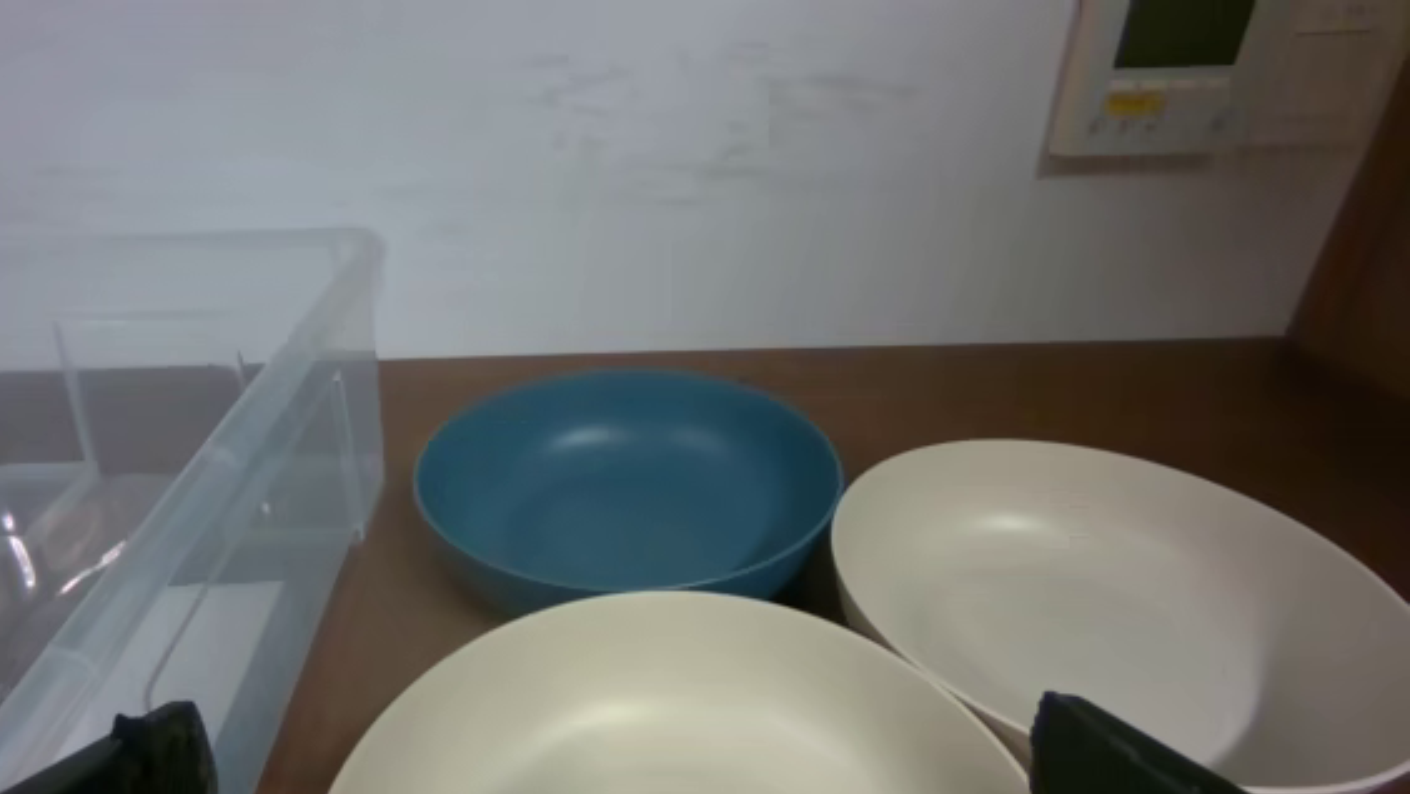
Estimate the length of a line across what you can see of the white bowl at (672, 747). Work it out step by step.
True size: about 18.7 cm
Edge pixels: (359, 746), (1000, 746)
Size in pixels = 1000 - 359 = 641 px
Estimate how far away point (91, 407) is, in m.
0.453
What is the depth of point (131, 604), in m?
0.187
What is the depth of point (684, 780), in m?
0.280
